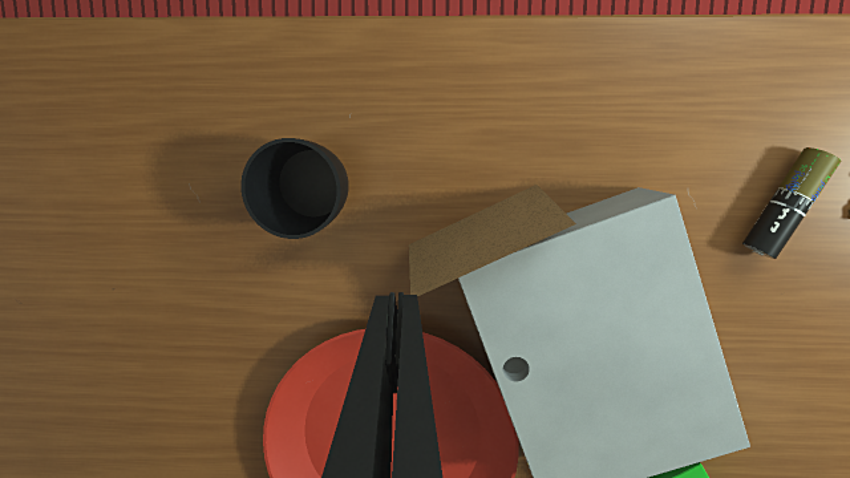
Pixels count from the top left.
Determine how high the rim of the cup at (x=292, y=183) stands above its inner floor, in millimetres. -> 47 mm
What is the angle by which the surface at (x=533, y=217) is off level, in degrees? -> 78°
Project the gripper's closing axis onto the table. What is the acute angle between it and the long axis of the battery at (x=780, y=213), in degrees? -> 62°
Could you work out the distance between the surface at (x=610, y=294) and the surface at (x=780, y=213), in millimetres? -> 127 mm
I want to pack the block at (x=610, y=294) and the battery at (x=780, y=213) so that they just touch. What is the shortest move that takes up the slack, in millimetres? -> 50 mm
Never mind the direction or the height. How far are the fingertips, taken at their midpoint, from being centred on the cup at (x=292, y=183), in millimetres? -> 81 mm
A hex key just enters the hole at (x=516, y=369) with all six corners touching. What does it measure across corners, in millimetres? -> 16 mm
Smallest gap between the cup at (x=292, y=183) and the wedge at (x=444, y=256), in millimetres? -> 52 mm
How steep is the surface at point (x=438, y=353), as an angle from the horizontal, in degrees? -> 33°
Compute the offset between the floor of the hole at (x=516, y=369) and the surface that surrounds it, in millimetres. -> 11 mm
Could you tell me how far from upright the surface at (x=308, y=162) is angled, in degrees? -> 90°
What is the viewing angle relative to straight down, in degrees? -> 10°
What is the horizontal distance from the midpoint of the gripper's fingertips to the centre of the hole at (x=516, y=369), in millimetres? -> 108 mm
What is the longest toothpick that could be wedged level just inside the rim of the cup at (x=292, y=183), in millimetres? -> 54 mm
